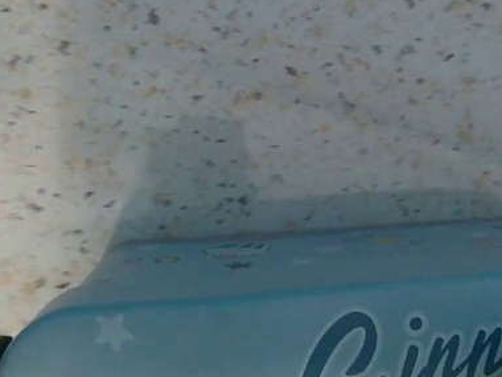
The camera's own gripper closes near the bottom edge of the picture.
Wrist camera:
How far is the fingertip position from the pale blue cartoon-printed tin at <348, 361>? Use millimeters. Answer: The pale blue cartoon-printed tin at <348, 361> lies roughly 15 millimeters from the fingertips.
